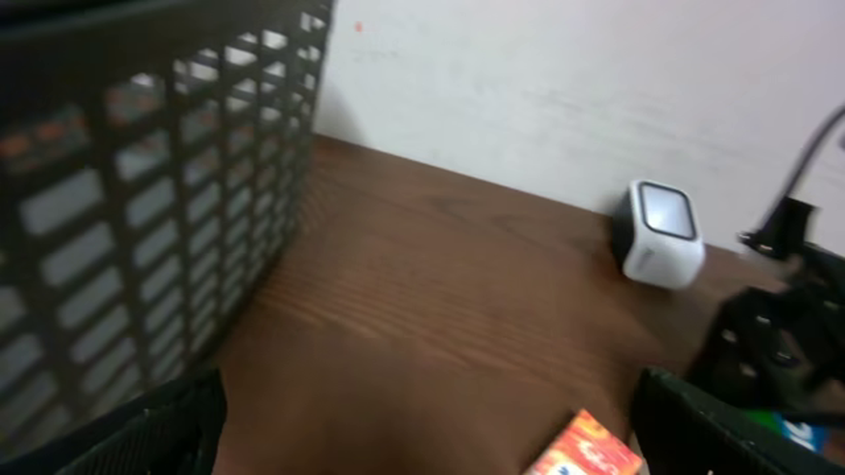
Query: Work out how the tool tip must move in its own frame to touch the small orange box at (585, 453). Answer in centimeters. Use signs: + is right and up and forward.
Result: [+11.6, -20.3, +13.8]
